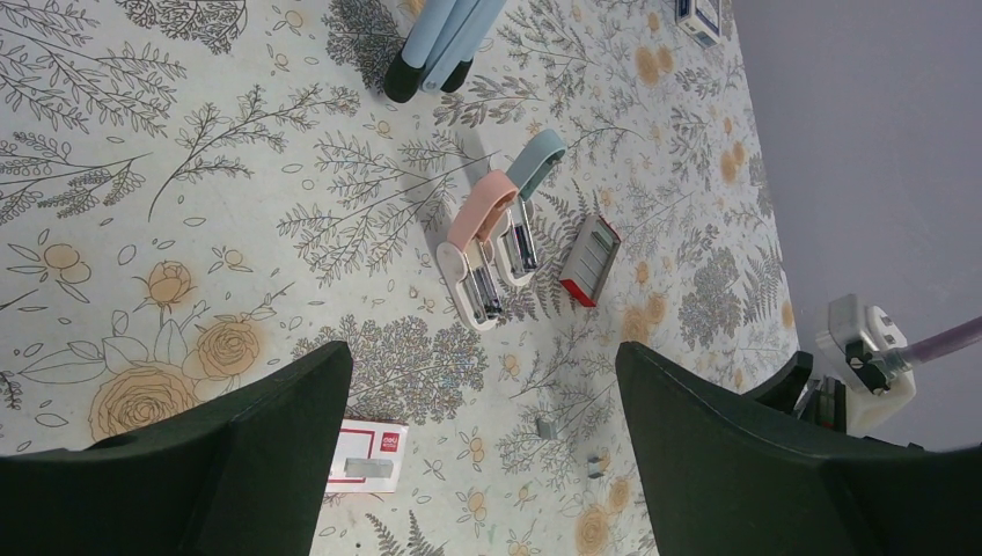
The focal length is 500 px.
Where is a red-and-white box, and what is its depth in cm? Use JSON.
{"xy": [369, 439], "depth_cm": 26.4}
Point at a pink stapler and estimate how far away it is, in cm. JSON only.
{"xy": [464, 254], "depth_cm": 30.2}
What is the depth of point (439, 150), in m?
0.325
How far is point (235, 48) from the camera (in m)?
0.248
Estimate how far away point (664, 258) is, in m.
0.493
